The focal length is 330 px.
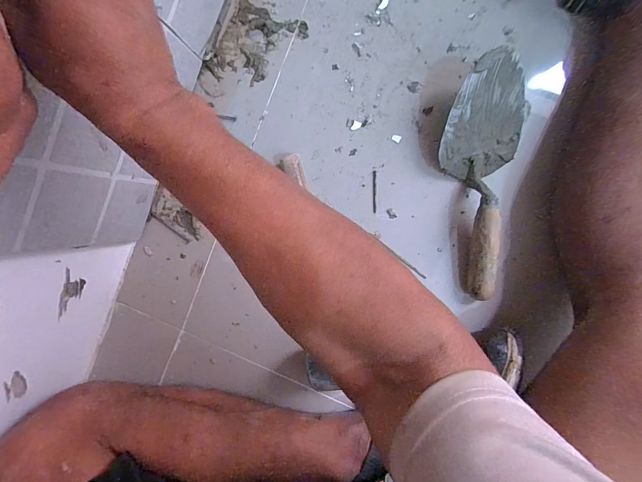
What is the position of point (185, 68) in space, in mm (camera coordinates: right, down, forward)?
(-164, -208, 400)

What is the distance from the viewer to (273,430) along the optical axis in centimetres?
40.3

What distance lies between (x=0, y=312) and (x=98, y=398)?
0.14 metres

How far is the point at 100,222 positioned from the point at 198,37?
24.8 cm

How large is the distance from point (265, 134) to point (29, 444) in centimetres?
42.8

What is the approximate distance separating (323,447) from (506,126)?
428mm

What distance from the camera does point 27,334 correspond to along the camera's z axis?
1.188 feet

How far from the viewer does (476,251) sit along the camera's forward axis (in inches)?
15.17

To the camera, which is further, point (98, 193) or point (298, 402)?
point (298, 402)

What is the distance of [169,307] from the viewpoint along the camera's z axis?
0.47 m

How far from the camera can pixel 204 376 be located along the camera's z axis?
18.17 inches

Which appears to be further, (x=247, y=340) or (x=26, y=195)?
(x=247, y=340)

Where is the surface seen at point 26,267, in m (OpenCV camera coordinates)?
(-0.285, 0.025, 0.321)

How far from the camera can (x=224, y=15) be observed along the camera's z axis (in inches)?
16.61

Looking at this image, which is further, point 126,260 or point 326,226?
point 126,260

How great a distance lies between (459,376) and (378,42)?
0.39 metres

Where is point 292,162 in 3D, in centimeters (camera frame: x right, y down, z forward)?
(-3.5, -9.6, 40.8)

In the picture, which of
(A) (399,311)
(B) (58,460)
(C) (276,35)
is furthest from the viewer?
(C) (276,35)

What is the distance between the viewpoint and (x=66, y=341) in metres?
0.42

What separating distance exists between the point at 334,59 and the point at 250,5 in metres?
0.13

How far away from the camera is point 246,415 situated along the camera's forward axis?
1.350 feet

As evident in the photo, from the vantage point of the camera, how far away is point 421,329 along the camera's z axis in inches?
7.88

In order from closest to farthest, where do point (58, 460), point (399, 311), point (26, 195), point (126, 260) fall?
1. point (399, 311)
2. point (26, 195)
3. point (58, 460)
4. point (126, 260)
